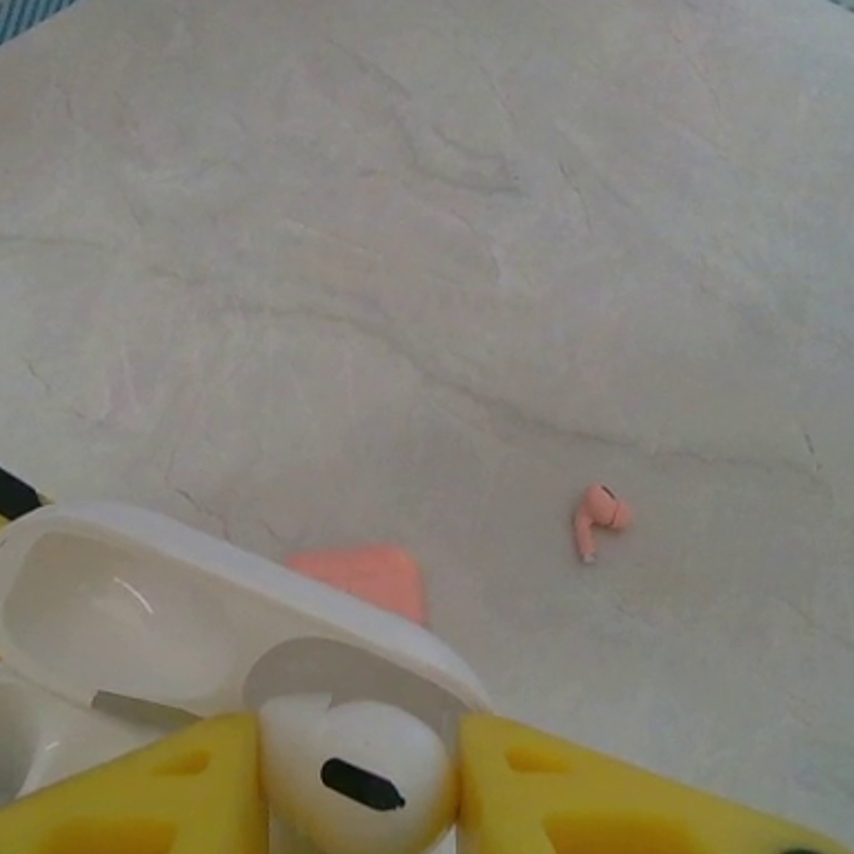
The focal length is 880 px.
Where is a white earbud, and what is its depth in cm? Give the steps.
Pixel: (359, 775)
Endpoints: (295, 825), (453, 765)
Apparent size = sqrt((453 - 295)**2 + (825 - 765)**2) = 169 px
Real size ~ 1.7 cm
Distance from the camera = focal length * real size / apparent size = 880 * 1.7 / 169 = 8.9 cm
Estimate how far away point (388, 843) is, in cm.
8.3
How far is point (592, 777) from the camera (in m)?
0.075
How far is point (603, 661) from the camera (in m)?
0.344
